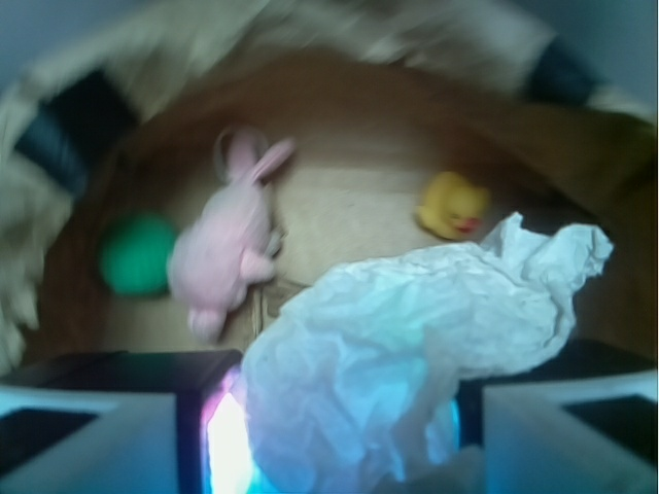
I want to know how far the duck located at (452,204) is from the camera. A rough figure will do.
6 inches
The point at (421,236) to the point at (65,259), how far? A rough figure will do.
8 inches
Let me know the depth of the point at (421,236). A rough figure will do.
7 inches
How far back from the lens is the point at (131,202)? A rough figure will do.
8 inches
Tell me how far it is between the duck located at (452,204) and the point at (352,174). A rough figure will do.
2 inches
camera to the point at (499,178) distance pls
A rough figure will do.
7 inches
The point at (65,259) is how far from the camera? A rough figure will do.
7 inches
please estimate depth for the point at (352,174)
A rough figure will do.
7 inches
